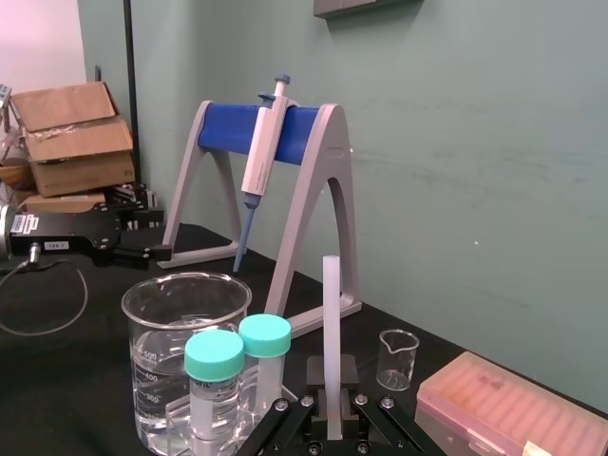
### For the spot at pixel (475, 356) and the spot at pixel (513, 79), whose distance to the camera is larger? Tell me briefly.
The spot at pixel (513, 79) lies farther out.

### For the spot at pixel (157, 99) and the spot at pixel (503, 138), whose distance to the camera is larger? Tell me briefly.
The spot at pixel (157, 99) lies farther out.

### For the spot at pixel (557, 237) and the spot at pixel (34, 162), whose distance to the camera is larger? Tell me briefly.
The spot at pixel (34, 162) lies farther out.

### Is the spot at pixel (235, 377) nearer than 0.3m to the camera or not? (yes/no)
yes

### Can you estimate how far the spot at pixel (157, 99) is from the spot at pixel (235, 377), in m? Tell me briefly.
1.58m or so.

